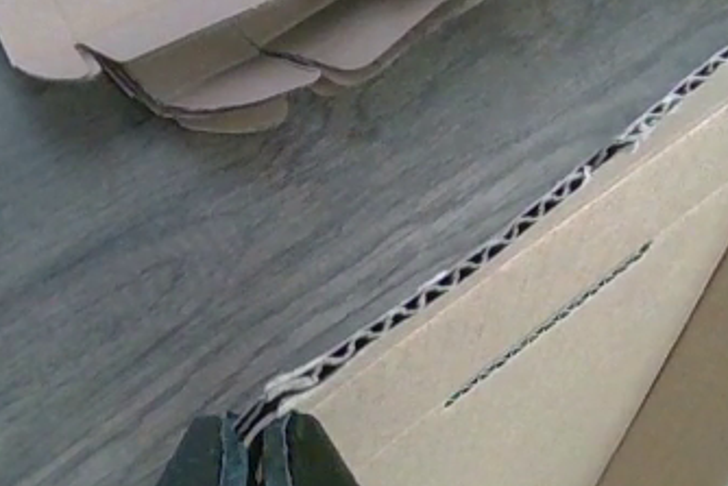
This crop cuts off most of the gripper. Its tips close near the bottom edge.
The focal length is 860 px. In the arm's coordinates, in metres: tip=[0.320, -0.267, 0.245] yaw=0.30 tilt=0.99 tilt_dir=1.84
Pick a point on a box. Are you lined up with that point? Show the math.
Box: at (543, 419)
Spot straight below the gripper: (256, 466)
Offset right in the picture ~ 0.063 m
Offset up in the picture ~ 0.024 m
Picture right, in the arm's axes = (cos(yaw), sin(yaw)) = (cos(0.30), sin(0.30)) = (0.955, 0.296)
Picture up, in the arm's axes = (-sin(yaw), cos(yaw)) = (-0.296, 0.955)
Move = offset right * picture right + offset up * picture up = 0.063 * (0.955, 0.296) + 0.024 * (-0.296, 0.955) = (0.053, 0.042) m
Target = tip + move = (0.320, -0.267) + (0.053, 0.042) = (0.373, -0.225) m
Distance to move = sqrt(0.053**2 + 0.042**2) = 0.068 m
Lined up (within 0.02 m)? 0.068 >= 0.02, so no
